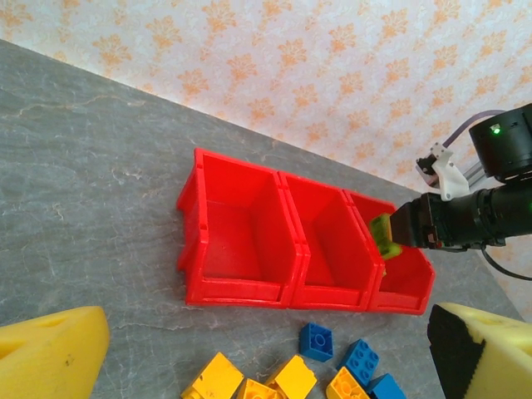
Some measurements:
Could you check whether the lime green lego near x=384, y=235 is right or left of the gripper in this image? right
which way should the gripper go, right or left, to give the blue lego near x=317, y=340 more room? left
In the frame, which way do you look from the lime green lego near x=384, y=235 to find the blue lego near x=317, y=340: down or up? down
